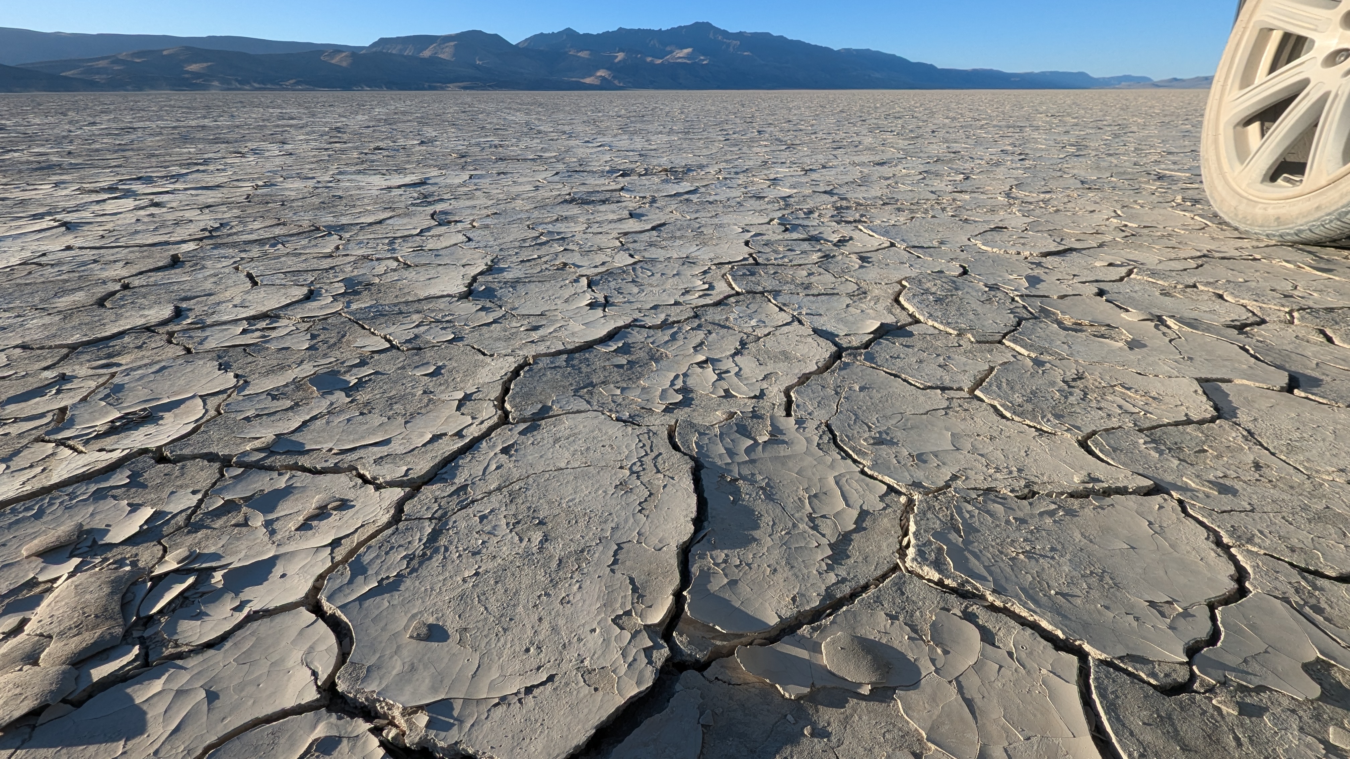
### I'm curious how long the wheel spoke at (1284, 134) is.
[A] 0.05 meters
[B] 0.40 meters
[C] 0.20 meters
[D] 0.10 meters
[C] 0.20 meters

